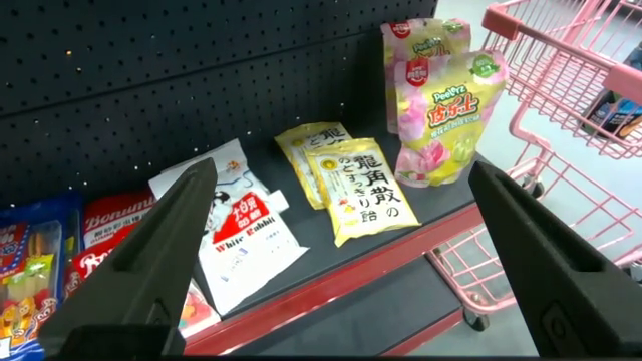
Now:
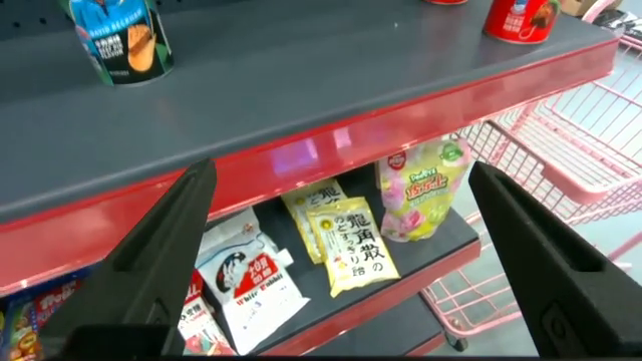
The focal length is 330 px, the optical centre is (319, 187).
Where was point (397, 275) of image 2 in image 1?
[417, 222]
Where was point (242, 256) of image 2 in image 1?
[225, 195]
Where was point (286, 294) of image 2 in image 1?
[279, 240]
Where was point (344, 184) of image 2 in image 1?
[350, 127]
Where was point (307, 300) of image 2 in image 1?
[305, 249]
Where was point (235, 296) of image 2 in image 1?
[214, 241]
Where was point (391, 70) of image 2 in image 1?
out of view
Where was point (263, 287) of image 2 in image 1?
[250, 231]
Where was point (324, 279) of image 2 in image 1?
[326, 226]
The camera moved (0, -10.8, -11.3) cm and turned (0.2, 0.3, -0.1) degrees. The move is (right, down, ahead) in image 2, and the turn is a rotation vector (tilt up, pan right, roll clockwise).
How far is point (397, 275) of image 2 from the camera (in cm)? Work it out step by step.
Match in image 1: (417, 222)
Lens distortion: small
Without the rotation = (417, 222) rotated by (-0.2, -0.3, 0.1) degrees = (415, 223)
Parallax in y = 223 − 275 = -52 px
Pixels from centre = 223 − 187 = 36 px
Depth = (focal length × move down − pixels from centre × move ahead) / parallax = (330 × (-10.8) − 36 × (-11.3)) / (-52) = (-3564 − (-406.8)) / (-52) = -3157.2 / (-52) = 60.7 cm
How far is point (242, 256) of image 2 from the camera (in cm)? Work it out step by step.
Match in image 1: (225, 195)
Lens distortion: small
Without the rotation = (225, 195) rotated by (-0.2, -0.3, 0.1) degrees = (223, 196)
Parallax in y = 196 − 256 = -60 px
Pixels from centre = 196 − 187 = 9 px
Depth = (focal length × move down − pixels from centre × move ahead) / parallax = (330 × (-10.8) − 9 × (-11.3)) / (-60) = (-3564 − (-101.7)) / (-60) = -3462.3 / (-60) = 57.7 cm
